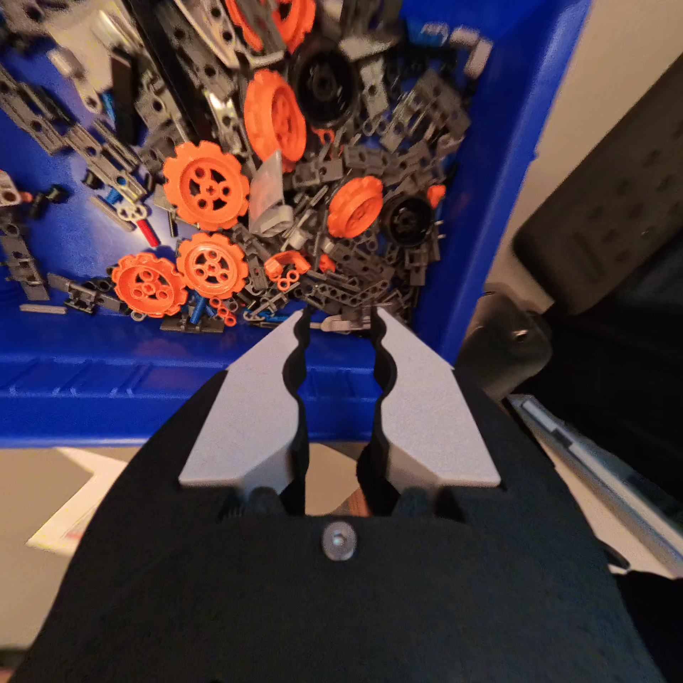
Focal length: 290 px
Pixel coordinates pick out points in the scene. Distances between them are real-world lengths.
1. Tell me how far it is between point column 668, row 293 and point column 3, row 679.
145.7 centimeters
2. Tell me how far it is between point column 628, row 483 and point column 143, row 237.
196.8 centimeters
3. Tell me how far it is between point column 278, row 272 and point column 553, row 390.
26.6 centimeters
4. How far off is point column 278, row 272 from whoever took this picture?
16.1 centimeters
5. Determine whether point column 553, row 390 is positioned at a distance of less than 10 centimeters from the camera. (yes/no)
no
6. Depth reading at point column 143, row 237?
17.6 centimeters
